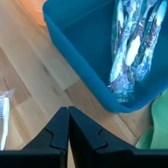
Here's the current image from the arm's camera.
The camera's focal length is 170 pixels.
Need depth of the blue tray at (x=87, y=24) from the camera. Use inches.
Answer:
11.9 inches or so.
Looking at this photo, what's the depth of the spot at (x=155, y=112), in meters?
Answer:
0.258 meters from the camera.
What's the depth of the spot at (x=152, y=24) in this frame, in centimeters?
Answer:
That's 29.5 centimeters.
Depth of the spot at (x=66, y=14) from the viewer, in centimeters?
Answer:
I'd say 27.7 centimeters.
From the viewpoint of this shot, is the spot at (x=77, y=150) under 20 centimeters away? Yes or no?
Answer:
Yes
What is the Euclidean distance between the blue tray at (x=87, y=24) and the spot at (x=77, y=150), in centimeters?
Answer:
Approximately 26.0 centimeters.
